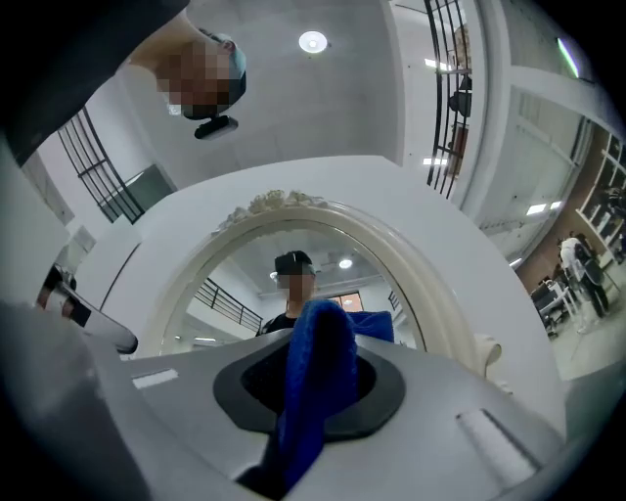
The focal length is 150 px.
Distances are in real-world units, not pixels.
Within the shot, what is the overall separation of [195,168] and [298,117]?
2.991m

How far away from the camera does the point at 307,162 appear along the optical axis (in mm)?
746

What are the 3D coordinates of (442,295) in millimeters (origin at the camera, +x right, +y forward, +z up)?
(152, 136, -49)

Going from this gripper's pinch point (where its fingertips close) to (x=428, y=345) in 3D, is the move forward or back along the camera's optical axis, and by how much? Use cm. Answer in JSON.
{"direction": "forward", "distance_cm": 2.3}

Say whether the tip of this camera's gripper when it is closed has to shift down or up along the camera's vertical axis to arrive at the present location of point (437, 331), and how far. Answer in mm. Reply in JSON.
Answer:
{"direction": "down", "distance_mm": 35}

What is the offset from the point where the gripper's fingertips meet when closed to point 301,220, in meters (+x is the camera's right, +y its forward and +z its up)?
(-0.018, 0.241, 0.131)

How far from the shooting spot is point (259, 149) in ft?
10.383

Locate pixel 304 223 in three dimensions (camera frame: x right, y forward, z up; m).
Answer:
(-0.018, 0.351, 0.071)

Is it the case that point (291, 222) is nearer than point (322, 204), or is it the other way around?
point (322, 204)

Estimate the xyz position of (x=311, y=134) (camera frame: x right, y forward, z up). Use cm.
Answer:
(-1.7, 300.0, 285.7)

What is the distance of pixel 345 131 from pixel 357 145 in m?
0.481

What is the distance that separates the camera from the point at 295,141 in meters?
3.108

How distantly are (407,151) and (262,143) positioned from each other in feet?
11.943

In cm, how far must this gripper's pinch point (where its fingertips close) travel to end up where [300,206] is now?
27.5

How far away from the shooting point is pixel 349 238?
0.279m

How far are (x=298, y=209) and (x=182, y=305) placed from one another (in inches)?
14.06

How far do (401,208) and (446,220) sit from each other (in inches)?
4.27

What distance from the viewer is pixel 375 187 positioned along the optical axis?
0.406 m

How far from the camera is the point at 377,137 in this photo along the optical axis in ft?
9.852

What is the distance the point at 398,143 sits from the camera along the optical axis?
2872 millimetres

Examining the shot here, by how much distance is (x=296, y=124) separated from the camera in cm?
278.2

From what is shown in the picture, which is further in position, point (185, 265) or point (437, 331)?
point (185, 265)

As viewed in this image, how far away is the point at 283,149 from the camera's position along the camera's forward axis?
325.4 cm

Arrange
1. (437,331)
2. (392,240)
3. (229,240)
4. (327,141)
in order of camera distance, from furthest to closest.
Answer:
(327,141)
(229,240)
(392,240)
(437,331)

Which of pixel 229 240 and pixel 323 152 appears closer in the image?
pixel 229 240

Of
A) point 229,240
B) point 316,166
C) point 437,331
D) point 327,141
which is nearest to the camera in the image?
point 437,331

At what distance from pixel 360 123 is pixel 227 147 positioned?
331.0 centimetres
